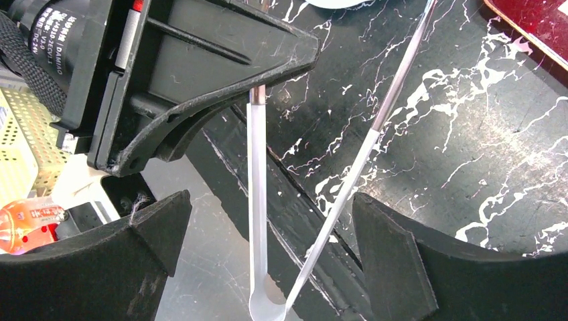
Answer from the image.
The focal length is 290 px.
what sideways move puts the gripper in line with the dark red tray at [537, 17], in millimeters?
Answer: 251 to the right
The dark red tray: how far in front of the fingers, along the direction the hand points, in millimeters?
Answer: 196
